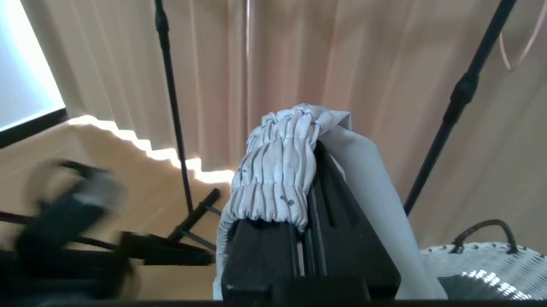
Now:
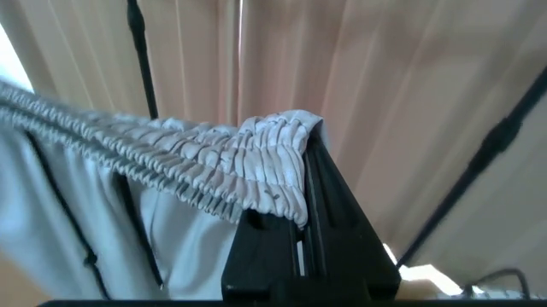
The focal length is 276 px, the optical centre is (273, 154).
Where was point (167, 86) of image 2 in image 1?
[182, 89]
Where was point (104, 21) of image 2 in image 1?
[128, 34]
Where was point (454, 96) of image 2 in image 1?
[437, 80]
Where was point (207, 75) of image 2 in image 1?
[219, 77]
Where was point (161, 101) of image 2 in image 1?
[177, 104]
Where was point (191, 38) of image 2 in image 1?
[205, 44]
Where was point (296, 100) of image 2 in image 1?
[298, 94]
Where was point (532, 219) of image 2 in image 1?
[521, 194]
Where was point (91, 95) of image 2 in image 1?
[112, 103]
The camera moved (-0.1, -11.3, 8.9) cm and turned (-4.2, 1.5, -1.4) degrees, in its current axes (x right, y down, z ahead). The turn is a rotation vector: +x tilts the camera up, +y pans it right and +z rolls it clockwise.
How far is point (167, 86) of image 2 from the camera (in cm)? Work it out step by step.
Match in image 1: (182, 89)
Lens distortion: small
Corrected for the turn = (182, 89) rotated by (4.2, -1.5, 1.4) degrees = (174, 64)
Parallax in y = 64 - 86 = -22 px
Pixels from centre = 64 - 154 = -90 px
Depth = (focal length × move down - pixels from centre × move ahead) / parallax = (276 × (-11.3) - (-90) × 8.9) / (-22) = (-3118.8 - (-801)) / (-22) = -2317.8 / (-22) = 105.4 cm
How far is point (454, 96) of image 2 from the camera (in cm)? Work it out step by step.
Match in image 1: (437, 80)
Lens distortion: small
Corrected for the turn = (437, 80) rotated by (4.2, -1.5, 1.4) degrees = (433, 63)
Parallax in y = 63 - 96 = -33 px
Pixels from centre = 63 - 154 = -91 px
Depth = (focal length × move down - pixels from centre × move ahead) / parallax = (276 × (-11.3) - (-91) × 8.9) / (-33) = (-3118.8 - (-809.9)) / (-33) = -2308.9 / (-33) = 70.0 cm
